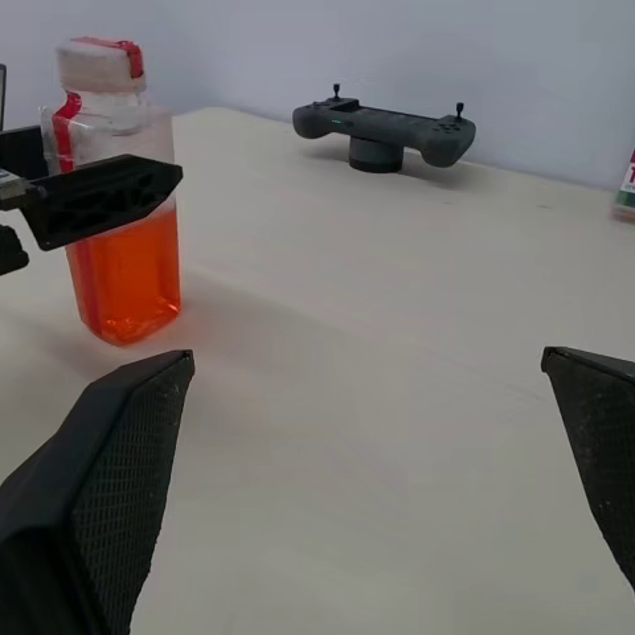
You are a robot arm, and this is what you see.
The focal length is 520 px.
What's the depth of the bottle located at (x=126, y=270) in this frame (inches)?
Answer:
About 11.8 in.
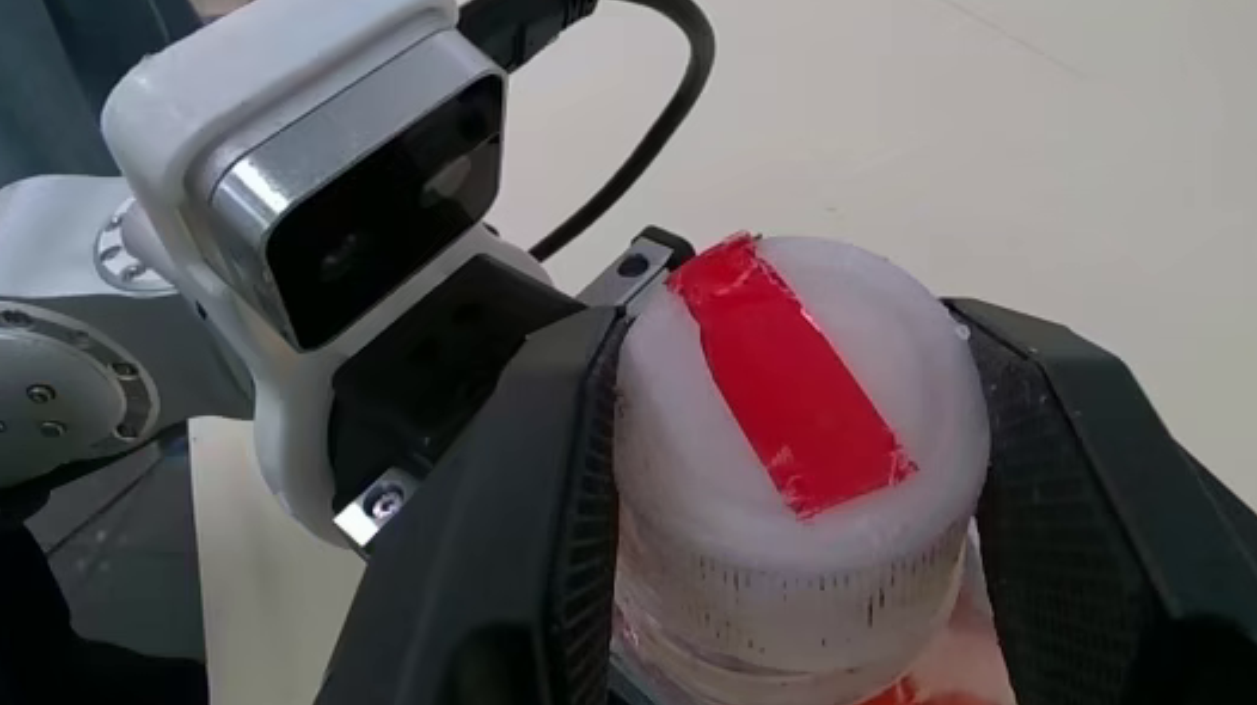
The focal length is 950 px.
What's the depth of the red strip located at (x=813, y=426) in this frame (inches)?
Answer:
About 3.2 in.
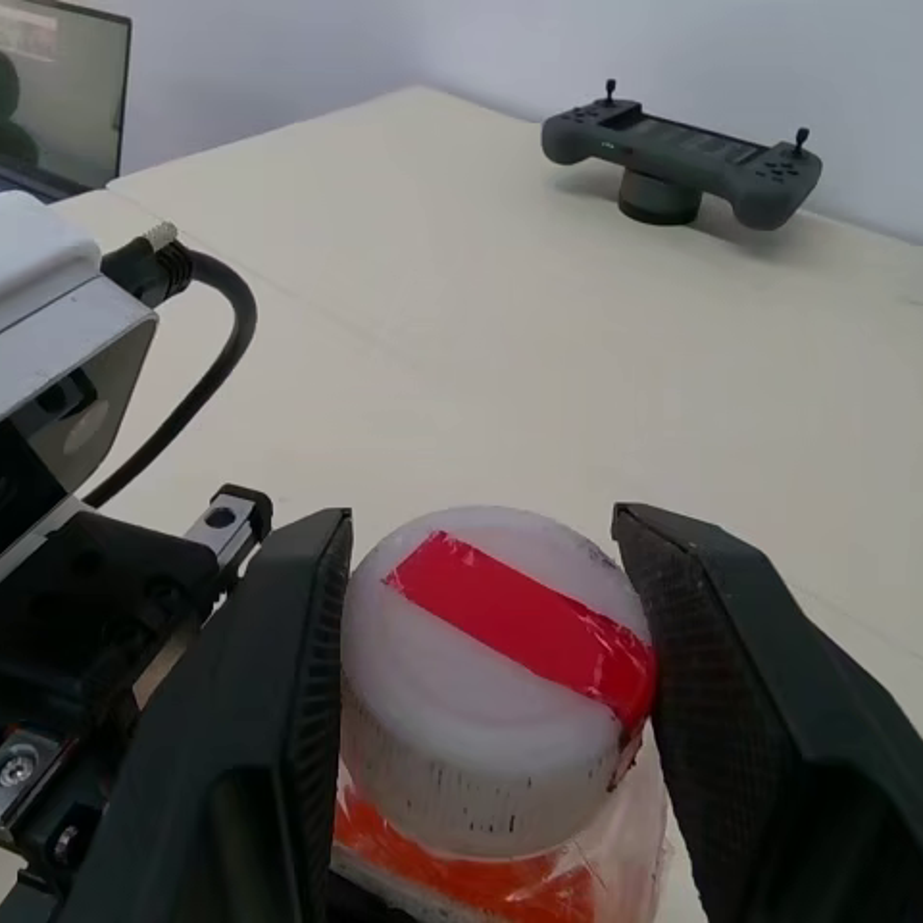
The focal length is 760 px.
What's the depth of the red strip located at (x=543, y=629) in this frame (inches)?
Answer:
About 3.3 in.
